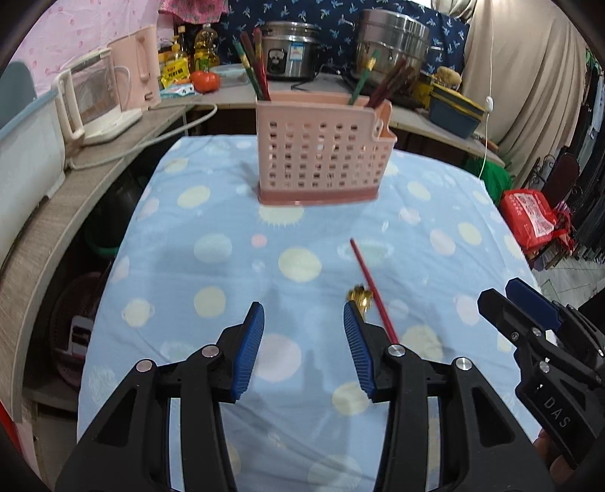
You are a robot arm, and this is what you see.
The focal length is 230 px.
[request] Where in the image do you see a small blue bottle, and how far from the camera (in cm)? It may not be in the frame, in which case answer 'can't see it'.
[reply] can't see it
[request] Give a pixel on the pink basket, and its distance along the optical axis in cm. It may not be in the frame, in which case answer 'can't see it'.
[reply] 321,151, 27 cm
